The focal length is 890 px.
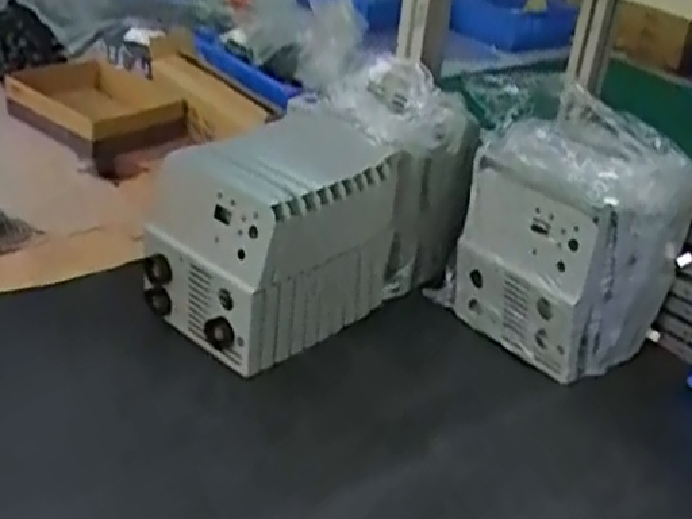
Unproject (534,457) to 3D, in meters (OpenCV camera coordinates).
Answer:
(0.160, 0.168, 0.751)

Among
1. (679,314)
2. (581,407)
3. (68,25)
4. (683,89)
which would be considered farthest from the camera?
(683,89)

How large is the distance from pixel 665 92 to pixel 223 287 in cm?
119.7

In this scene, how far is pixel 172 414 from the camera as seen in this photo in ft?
2.547

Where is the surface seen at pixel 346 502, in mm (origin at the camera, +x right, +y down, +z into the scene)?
(1, 187, 687)

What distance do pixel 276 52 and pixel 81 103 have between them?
0.314 m

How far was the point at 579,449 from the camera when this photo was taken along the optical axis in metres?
0.765

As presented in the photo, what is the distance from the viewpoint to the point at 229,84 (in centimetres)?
152.3

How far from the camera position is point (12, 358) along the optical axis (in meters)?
0.968

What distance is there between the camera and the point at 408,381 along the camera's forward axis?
847 millimetres

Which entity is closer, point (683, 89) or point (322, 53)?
point (322, 53)

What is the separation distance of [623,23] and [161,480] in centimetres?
176.2

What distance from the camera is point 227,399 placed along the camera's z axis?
0.800 m

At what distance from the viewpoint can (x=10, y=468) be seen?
0.721 metres

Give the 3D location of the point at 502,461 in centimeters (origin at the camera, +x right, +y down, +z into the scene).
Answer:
(13.1, 17.0, 74.6)

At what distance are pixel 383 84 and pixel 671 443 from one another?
47.7 centimetres

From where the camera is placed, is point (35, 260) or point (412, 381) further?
point (35, 260)

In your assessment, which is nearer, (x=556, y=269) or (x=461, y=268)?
(x=556, y=269)

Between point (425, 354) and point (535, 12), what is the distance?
50.85 inches

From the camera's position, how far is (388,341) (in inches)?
35.92

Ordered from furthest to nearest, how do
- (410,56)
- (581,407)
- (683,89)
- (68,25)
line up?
1. (683,89)
2. (68,25)
3. (410,56)
4. (581,407)

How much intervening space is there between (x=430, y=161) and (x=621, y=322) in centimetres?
24.7

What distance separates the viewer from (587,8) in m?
1.214
